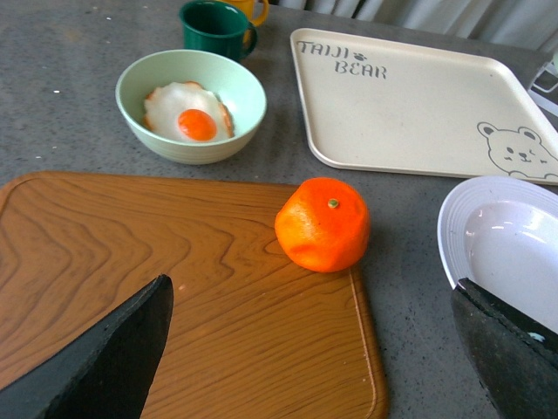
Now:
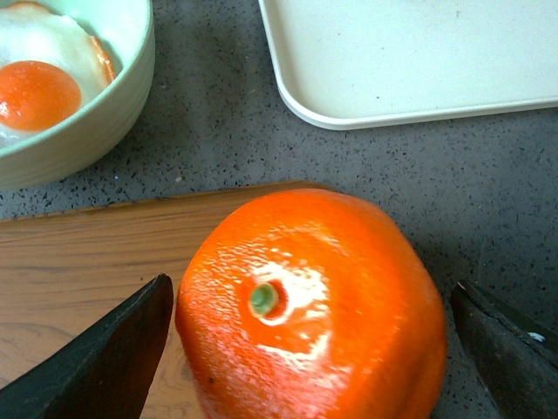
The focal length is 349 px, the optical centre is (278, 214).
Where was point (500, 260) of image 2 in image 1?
[408, 238]
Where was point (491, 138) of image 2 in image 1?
[411, 185]
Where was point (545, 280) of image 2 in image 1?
[427, 251]
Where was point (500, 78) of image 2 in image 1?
[419, 159]
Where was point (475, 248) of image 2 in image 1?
[396, 231]
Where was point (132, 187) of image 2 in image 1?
[233, 176]
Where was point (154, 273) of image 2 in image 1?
[251, 210]
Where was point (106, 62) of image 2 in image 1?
[226, 116]
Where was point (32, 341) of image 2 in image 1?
[195, 228]
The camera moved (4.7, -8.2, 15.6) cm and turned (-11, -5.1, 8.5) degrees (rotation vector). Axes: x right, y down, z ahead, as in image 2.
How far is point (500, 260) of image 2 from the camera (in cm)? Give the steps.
Same point in image 1: (408, 238)
Lens distortion: small
With the camera's turn undone = (408, 238) rotated by (11, 5.1, -8.5) degrees = (443, 148)
Parallax in y = 148 - 260 = -112 px
Pixels from centre = 148 - 214 = -66 px
Depth = (focal length * move down - pixels from centre * move ahead) / parallax = (349 * (-8.2) - (-66) * 15.6) / (-112) = (-2861.8 - (-1029.6)) / (-112) = -1832.2 / (-112) = 16.4 cm
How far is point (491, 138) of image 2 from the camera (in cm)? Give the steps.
Same point in image 1: (411, 185)
Lens distortion: small
With the camera's turn undone = (411, 185) rotated by (11, 5.1, -8.5) degrees = (443, 89)
Parallax in y = 89 - 138 = -49 px
Pixels from centre = 89 - 214 = -125 px
Depth = (focal length * move down - pixels from centre * move ahead) / parallax = (349 * (-8.2) - (-125) * 15.6) / (-49) = (-2861.8 - (-1950)) / (-49) = -911.8 / (-49) = 18.6 cm
